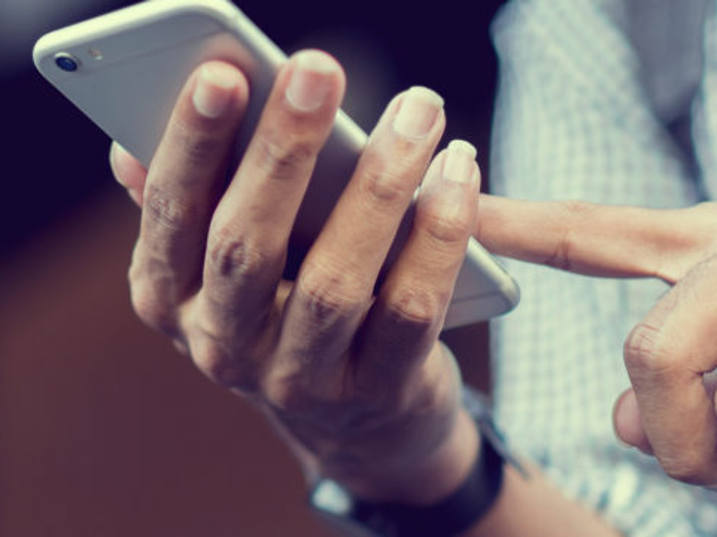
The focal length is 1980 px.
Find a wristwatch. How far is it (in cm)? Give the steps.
Pixel: (422, 519)
Opposite edges: (352, 536), (512, 457)
Size in pixels = √((512 − 352)² + (536 − 457)²) = 178 px
Actual size ≈ 6.2 cm
Depth = focal length × actual size ÷ size in pixels = 1980 × 6.2 ÷ 178 = 69.0 cm
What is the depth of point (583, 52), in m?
0.83
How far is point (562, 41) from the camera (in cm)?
83.4
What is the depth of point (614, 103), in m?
0.83
